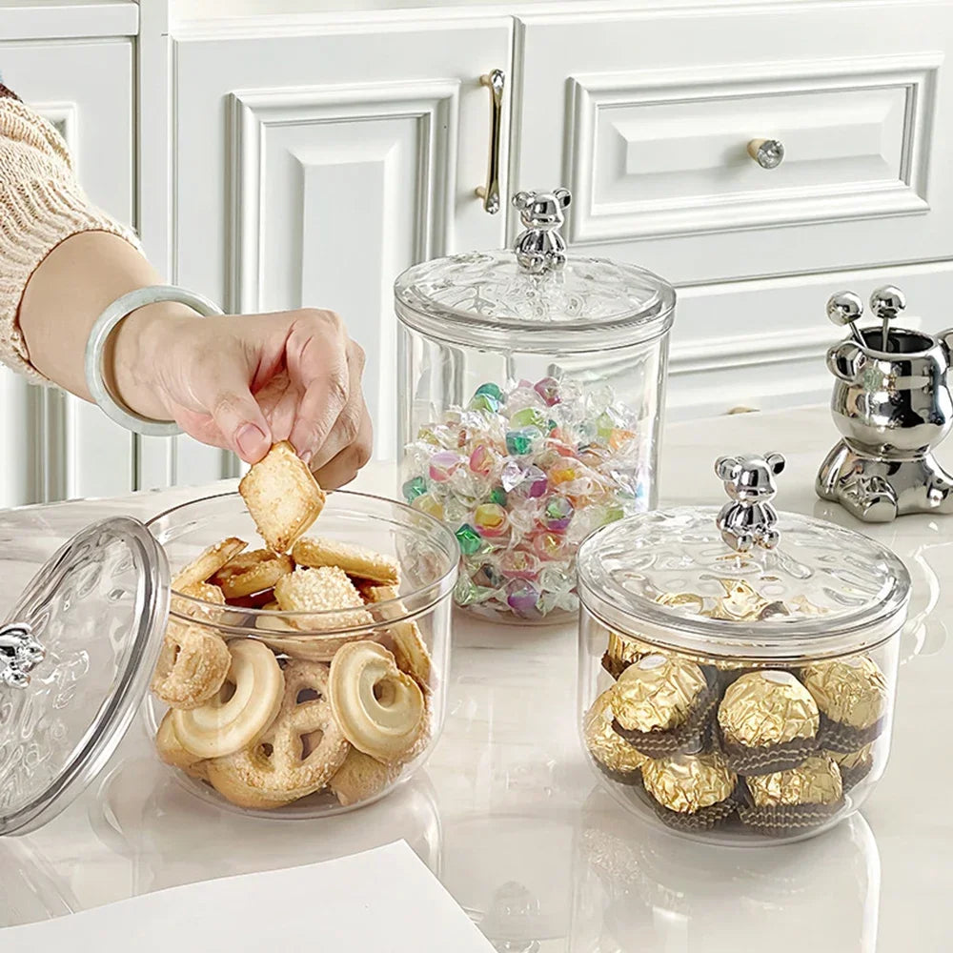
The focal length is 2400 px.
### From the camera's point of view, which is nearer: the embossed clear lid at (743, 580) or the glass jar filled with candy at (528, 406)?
The embossed clear lid

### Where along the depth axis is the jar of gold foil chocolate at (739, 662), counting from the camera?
74.3 centimetres

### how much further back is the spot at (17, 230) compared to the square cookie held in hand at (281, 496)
17.1 centimetres

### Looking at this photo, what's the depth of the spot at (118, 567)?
74.8 centimetres

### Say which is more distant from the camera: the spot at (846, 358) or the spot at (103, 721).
The spot at (846, 358)

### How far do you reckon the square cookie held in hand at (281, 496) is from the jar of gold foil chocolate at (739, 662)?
16.5 centimetres

